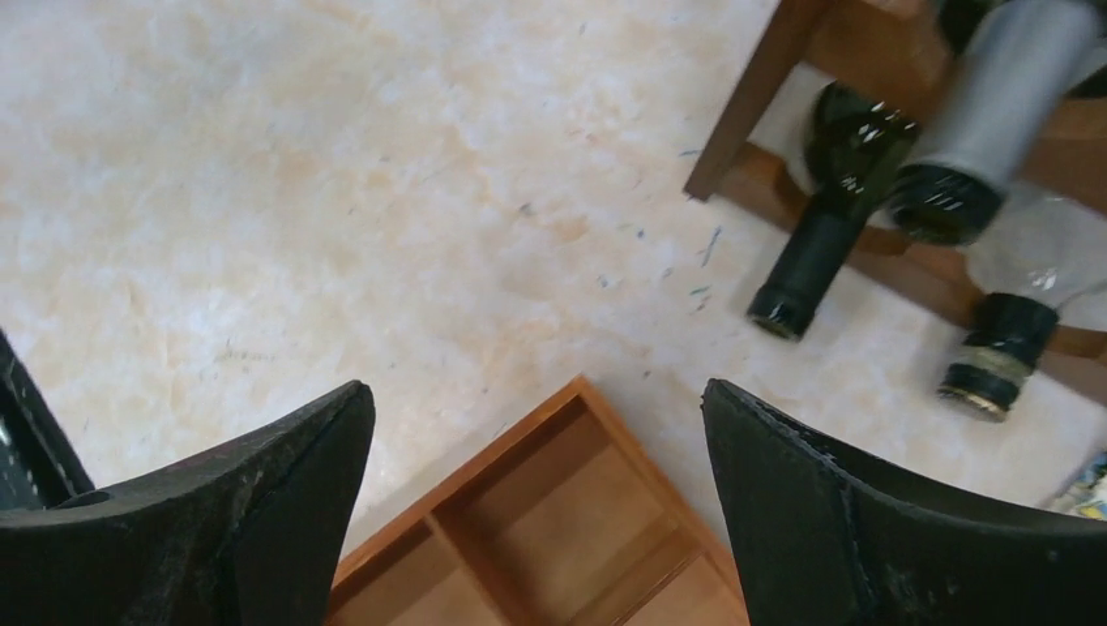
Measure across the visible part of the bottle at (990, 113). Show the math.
Real size ≈ 2.7 cm
Opposite edges: (950, 89), (1034, 139)
Size in the image = sqrt((1034 - 950)^2 + (139 - 89)^2) = 98 px
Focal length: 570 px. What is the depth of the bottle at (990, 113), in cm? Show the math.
Distance = focal length * real size / size in the image = 570 * 2.7 / 98 = 15.7 cm
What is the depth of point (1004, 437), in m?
0.287
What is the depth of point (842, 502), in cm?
8.1
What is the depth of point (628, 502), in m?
0.279
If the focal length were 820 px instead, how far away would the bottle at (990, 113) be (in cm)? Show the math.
Distance = focal length * real size / size in the image = 820 * 2.7 / 98 = 22.6 cm
